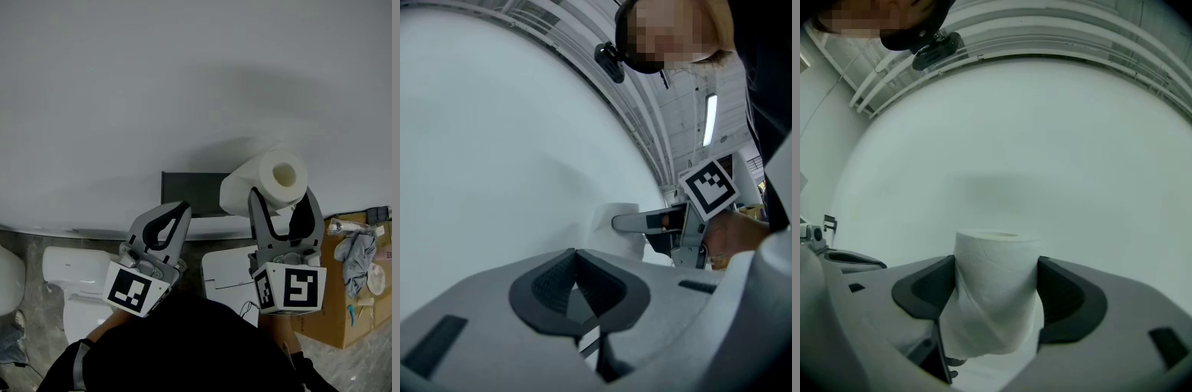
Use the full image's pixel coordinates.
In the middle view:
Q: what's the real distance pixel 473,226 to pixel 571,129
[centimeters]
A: From pixel 473,226 to pixel 571,129 it is 38.1 cm.
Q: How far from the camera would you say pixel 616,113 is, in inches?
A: In camera coordinates, pixel 616,113 has a depth of 48.7 in.
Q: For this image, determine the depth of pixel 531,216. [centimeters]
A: Along the camera's viewing axis, pixel 531,216 is 18.1 cm out.
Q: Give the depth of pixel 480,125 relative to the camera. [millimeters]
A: Looking through the camera, pixel 480,125 is about 128 mm away.
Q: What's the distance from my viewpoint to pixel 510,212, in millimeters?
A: The range from the camera to pixel 510,212 is 152 mm.
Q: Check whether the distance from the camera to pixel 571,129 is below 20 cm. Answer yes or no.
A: no
